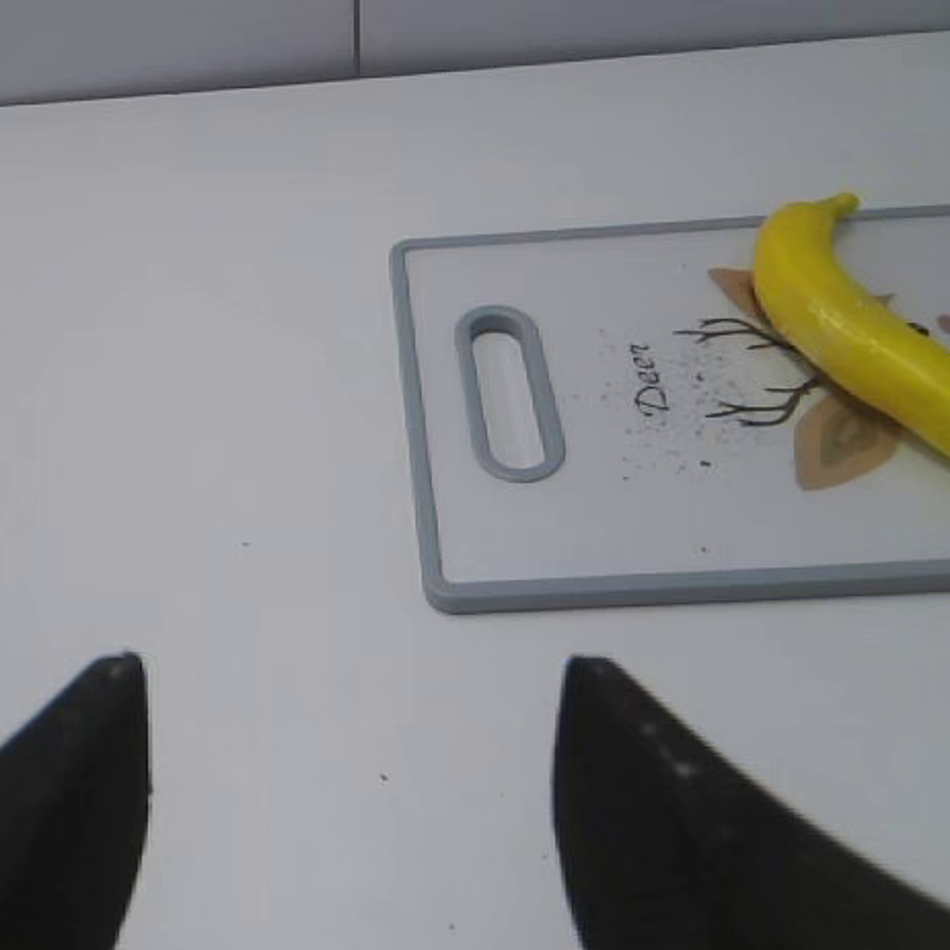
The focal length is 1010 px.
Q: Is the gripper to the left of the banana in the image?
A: Yes.
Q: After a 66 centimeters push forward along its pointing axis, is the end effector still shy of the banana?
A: No.
